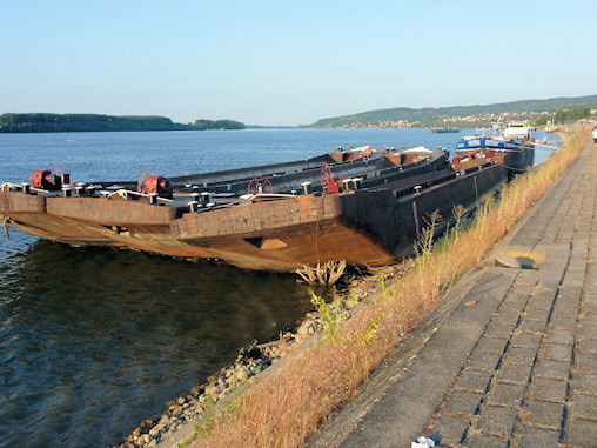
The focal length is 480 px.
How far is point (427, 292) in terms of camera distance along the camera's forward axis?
654 centimetres

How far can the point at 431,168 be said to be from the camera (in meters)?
24.0

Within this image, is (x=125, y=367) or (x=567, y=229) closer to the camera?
(x=125, y=367)

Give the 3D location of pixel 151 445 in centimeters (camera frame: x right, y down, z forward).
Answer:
(-192, 288, 618)

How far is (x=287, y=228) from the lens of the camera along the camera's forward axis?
11.0 metres

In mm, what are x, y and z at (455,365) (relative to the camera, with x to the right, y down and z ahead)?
(1477, 1329, 4538)

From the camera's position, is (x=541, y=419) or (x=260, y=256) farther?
(x=260, y=256)

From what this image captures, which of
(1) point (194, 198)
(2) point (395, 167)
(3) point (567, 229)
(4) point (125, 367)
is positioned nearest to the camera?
(4) point (125, 367)

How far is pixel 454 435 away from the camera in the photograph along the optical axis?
3484mm

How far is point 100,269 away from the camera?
14.8 metres

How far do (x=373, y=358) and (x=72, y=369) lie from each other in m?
6.32

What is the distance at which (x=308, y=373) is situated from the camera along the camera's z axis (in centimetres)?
461

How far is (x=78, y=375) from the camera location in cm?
853

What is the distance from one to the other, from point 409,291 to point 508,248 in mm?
3307

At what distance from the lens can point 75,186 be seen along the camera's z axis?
551 inches

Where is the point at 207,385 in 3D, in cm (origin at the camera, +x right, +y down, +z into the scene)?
(-153, 270, 796)

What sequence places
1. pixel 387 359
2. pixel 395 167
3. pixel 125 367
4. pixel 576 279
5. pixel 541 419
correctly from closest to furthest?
pixel 541 419, pixel 387 359, pixel 576 279, pixel 125 367, pixel 395 167

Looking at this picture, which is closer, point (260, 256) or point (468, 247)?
point (468, 247)

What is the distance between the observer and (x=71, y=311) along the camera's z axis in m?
11.7

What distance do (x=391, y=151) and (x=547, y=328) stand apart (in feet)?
89.7

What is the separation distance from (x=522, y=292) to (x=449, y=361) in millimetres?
2471

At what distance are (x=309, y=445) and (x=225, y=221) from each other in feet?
25.9

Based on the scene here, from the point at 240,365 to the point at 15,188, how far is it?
37.2ft
